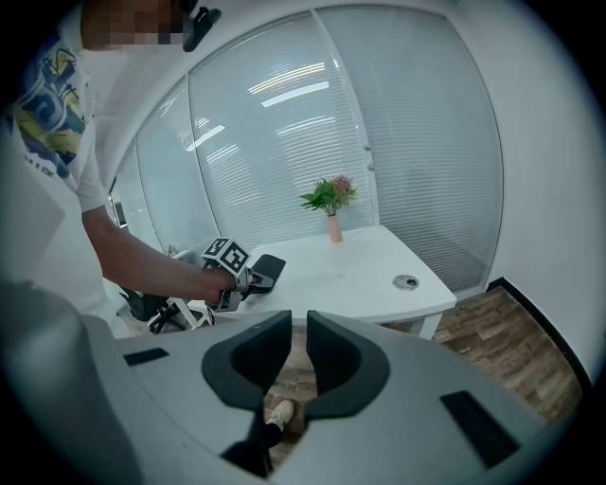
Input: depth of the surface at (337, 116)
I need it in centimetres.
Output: Roughly 63.6 centimetres.
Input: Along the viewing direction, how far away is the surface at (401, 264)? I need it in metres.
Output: About 0.384 metres from the camera.
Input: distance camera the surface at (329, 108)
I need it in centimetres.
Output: Close to 62.9 centimetres.
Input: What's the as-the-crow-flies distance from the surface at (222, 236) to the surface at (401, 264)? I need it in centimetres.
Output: Around 118.4 centimetres, point to point.
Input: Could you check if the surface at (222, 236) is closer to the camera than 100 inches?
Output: yep
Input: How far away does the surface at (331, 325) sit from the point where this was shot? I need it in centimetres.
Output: Close to 8.0 centimetres.
